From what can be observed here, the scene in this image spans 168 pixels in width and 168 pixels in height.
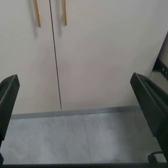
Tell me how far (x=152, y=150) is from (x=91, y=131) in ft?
1.023

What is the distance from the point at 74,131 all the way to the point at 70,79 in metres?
0.343

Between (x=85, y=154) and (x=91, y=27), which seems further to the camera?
(x=85, y=154)

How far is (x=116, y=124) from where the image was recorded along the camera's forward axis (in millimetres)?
898

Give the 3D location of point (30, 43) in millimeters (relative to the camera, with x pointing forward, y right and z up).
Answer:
(518, -192, 144)

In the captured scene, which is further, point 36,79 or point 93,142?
point 93,142

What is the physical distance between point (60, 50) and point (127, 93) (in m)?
0.415

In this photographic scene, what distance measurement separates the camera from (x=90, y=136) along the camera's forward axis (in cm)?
83.4

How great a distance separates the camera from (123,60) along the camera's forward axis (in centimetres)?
64.1

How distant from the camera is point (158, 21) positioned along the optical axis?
1.802ft

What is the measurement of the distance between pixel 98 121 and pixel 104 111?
3.16 inches

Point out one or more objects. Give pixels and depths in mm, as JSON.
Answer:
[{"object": "closed cupboard doors", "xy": [102, 46], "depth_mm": 580}]

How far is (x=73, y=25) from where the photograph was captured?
0.504m

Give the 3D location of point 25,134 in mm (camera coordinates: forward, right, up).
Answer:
(813, -331, -289)

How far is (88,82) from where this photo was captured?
2.284 feet

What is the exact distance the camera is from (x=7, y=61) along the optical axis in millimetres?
548

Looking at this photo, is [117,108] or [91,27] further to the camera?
[117,108]

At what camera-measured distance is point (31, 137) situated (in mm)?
805
